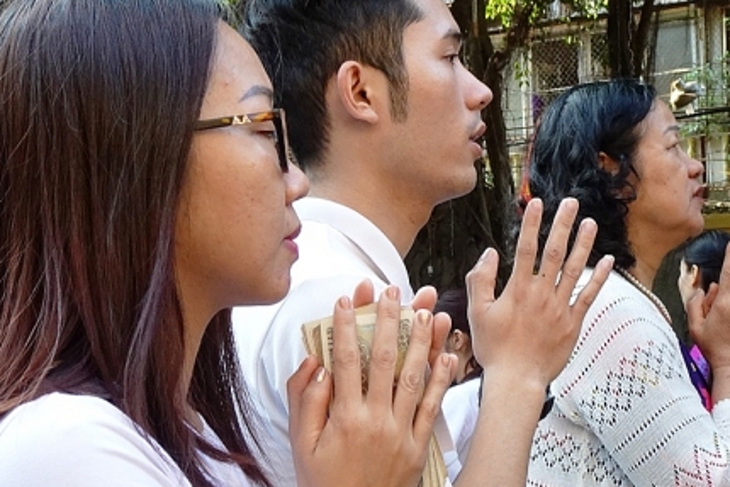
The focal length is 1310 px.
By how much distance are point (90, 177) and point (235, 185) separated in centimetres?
12

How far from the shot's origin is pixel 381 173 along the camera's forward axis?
1608mm

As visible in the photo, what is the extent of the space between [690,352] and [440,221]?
6.33 m

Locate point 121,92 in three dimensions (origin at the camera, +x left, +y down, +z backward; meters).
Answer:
(0.20, -0.12, -1.11)

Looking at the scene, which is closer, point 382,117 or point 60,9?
point 60,9

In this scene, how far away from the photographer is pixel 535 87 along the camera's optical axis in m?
11.4

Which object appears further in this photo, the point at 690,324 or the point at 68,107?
the point at 690,324

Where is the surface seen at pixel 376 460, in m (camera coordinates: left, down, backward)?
(-0.01, 0.18, -1.07)

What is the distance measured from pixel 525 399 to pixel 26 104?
61cm

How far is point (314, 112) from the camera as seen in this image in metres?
1.65

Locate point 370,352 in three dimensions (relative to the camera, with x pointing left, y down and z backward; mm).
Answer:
(-5, 92, -1106)

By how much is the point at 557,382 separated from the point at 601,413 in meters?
0.10

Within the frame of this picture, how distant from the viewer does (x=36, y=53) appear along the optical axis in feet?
3.71

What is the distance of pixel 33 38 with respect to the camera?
114 cm

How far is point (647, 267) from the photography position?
2.26 m

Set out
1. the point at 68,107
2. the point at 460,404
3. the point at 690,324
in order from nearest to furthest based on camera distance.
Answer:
the point at 68,107 → the point at 460,404 → the point at 690,324

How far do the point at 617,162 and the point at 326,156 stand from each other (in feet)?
2.69

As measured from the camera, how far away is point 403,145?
1.61m

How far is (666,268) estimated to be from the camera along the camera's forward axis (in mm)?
8452

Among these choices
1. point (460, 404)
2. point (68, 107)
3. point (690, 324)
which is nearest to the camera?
point (68, 107)

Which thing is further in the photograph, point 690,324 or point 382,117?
point 690,324

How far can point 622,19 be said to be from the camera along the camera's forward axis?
8929 mm

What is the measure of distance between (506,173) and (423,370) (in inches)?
299
